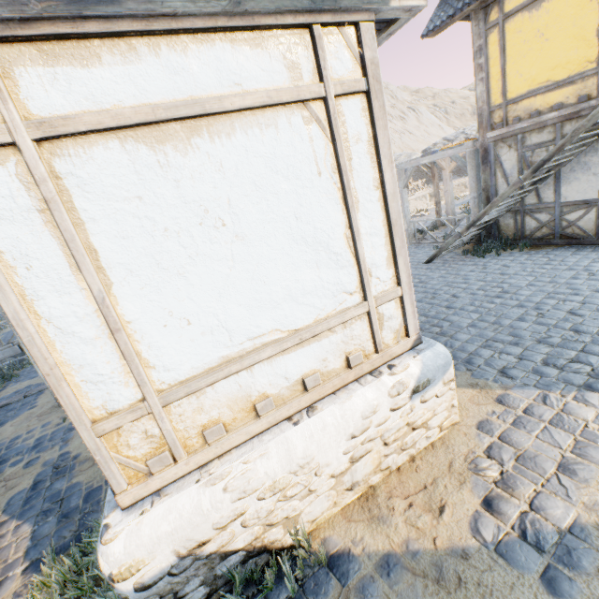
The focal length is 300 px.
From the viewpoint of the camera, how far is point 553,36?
6371 mm

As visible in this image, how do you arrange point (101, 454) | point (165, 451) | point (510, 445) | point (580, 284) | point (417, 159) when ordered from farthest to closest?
point (417, 159), point (580, 284), point (510, 445), point (165, 451), point (101, 454)

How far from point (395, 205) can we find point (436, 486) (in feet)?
8.58

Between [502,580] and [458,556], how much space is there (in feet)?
0.90

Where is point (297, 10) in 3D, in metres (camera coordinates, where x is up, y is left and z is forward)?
(1.98, 0.02, 2.05)

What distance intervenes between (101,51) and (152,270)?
1266mm

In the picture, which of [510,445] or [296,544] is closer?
[296,544]

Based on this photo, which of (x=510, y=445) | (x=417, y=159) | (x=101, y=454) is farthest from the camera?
(x=417, y=159)

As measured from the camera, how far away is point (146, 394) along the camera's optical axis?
2.11 meters

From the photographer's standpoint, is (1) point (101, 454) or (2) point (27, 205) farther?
(1) point (101, 454)

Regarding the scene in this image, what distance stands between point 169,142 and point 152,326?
122cm

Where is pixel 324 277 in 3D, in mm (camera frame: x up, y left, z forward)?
(191, -216, 2604)

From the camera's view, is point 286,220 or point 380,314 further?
point 380,314

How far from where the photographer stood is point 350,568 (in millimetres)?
2344

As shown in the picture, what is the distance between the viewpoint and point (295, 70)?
2.19m

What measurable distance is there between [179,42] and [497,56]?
8.86 meters

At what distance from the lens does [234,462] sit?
7.66 feet

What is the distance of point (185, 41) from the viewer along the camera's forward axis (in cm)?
187

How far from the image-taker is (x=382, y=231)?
2.78 m

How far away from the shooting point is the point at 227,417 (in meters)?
2.45

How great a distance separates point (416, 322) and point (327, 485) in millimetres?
1786

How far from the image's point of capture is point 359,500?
2.83m

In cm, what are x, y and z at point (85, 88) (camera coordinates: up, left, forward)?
(120, 122, 171)
